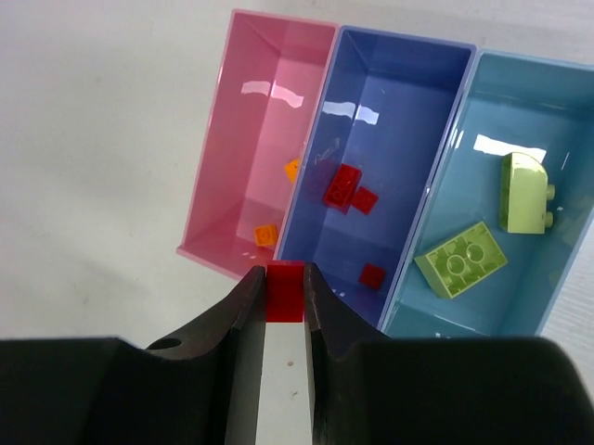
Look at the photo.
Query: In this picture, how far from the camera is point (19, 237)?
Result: Around 44.3 cm
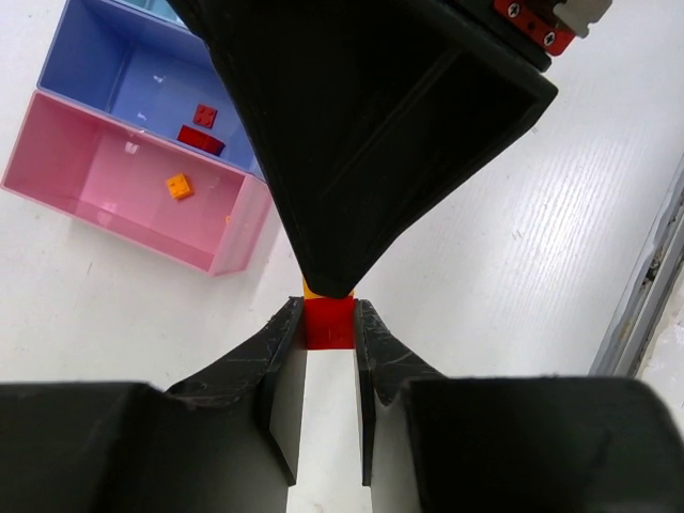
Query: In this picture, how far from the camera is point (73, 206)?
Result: Around 31.7 cm
